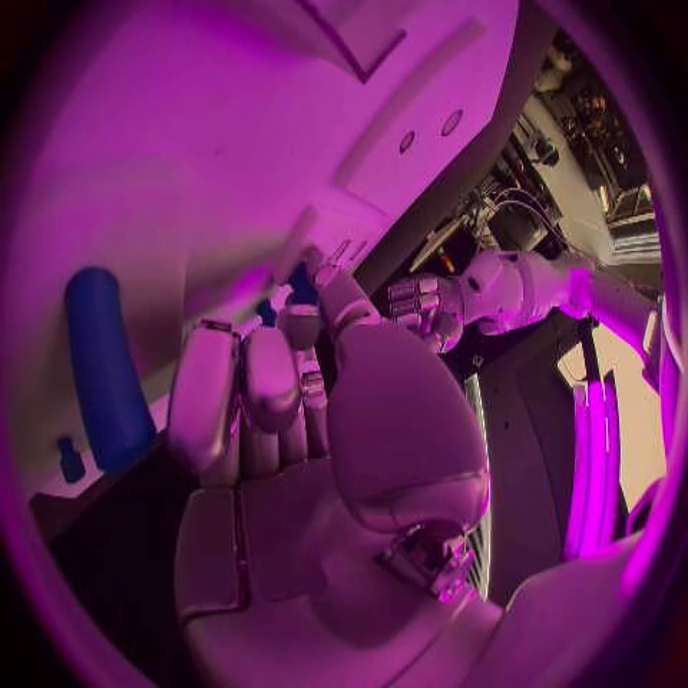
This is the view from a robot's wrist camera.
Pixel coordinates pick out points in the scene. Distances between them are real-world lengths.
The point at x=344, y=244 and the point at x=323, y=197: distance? 6.1 cm.
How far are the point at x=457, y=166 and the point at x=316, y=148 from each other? 24.9 cm.
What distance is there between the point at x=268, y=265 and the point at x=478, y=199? 139.0 cm.
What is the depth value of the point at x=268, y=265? 11.2 cm.
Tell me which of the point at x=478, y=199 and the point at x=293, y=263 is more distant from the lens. The point at x=478, y=199.
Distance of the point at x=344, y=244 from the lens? 15.5 cm.
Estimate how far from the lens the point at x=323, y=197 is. 9.6 cm.
